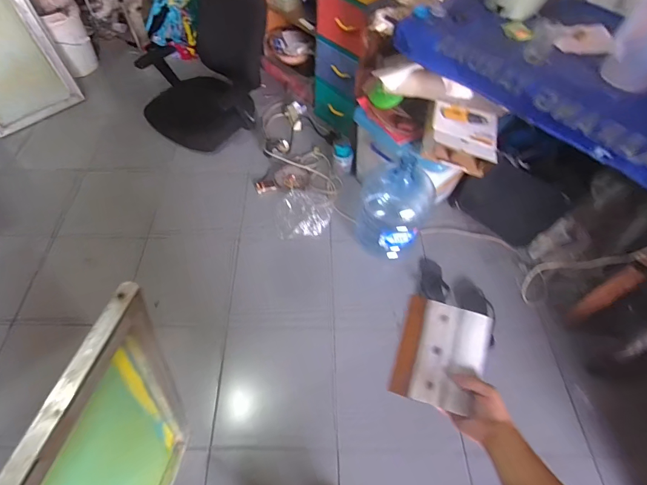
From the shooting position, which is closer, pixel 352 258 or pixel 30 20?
pixel 352 258

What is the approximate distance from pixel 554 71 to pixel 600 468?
50.58 inches

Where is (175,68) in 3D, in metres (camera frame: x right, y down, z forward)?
(-0.833, -0.979, 2.035)

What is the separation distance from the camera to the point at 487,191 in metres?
1.641

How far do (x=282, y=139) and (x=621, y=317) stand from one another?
5.293 feet

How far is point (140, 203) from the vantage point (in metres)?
1.611

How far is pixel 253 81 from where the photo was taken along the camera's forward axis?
206.0 centimetres

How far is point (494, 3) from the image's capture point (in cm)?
128.5

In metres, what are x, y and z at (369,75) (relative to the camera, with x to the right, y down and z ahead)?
(0.180, -0.654, 1.456)

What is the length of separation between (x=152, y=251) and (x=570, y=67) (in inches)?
65.64

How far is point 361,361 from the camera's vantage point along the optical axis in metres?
1.370

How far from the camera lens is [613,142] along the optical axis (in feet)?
3.251

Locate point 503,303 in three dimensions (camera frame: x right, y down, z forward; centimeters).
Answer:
(73.9, 25.0, 156.7)

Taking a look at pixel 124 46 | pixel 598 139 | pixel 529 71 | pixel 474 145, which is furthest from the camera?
pixel 124 46

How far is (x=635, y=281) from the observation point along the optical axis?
1.168m

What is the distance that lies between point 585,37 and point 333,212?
1.033 meters

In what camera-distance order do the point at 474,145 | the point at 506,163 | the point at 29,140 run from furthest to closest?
the point at 29,140 → the point at 506,163 → the point at 474,145

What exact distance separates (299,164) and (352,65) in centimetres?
51.5

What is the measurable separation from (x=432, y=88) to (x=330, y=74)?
2.329 ft

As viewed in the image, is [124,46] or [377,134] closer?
[377,134]

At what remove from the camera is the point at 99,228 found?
1.479 metres

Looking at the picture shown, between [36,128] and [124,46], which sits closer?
[36,128]

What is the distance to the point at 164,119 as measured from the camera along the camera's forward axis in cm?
195.8
